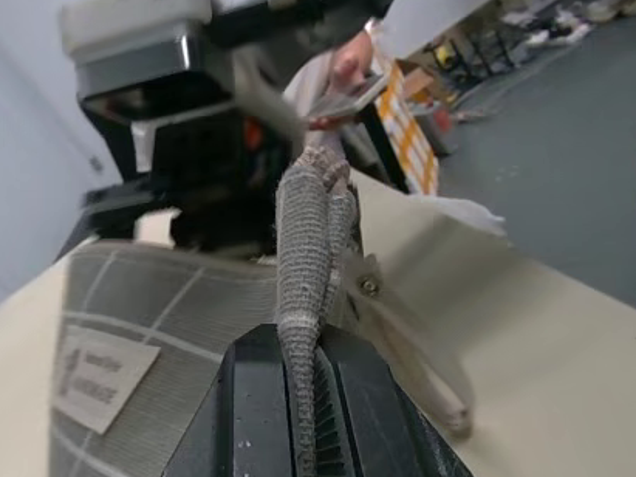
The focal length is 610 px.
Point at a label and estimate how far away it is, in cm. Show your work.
Pixel: (102, 367)
Endpoints: (74, 420), (115, 337)
Apparent size = √((115 - 74)² + (420 - 337)²) = 93 px
True size ≈ 2.8 cm
Distance from the camera = focal length × true size / apparent size = 610 × 2.8 / 93 = 18.4 cm
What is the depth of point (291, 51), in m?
0.208
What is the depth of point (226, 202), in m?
0.213
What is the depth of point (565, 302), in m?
0.199
